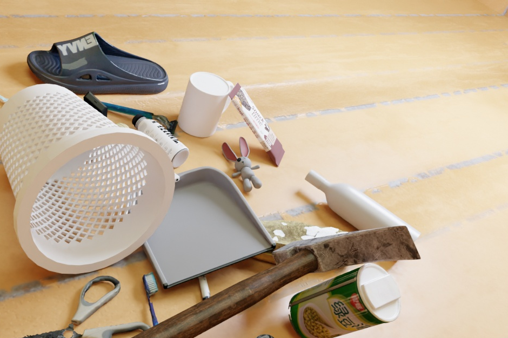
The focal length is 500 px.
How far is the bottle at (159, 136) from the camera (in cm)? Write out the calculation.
Opposite edges: (138, 114), (184, 162)
Actual size across the line of sight: about 11.1 cm
Size in pixels = sqrt((184 - 138)^2 + (162 - 114)^2) = 66 px
Depth = focal length * actual size / size in pixels = 500 * 11.1 / 66 = 84.1 cm
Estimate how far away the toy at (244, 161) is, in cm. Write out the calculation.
Opposite edges: (240, 137), (258, 188)
Actual size across the line of sight: about 9.2 cm
Size in pixels = sqrt((258 - 240)^2 + (188 - 137)^2) = 54 px
Depth = focal length * actual size / size in pixels = 500 * 9.2 / 54 = 85.2 cm
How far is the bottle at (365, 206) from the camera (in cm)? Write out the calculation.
Opposite edges: (313, 170), (414, 240)
Actual size across the line of sight: about 20.1 cm
Size in pixels = sqrt((414 - 313)^2 + (240 - 170)^2) = 123 px
Depth = focal length * actual size / size in pixels = 500 * 20.1 / 123 = 81.7 cm
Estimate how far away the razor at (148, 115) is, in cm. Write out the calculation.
Opposite edges: (102, 102), (175, 129)
Actual size across the line of sight: about 13.8 cm
Size in pixels = sqrt((175 - 102)^2 + (129 - 102)^2) = 78 px
Depth = focal length * actual size / size in pixels = 500 * 13.8 / 78 = 88.5 cm
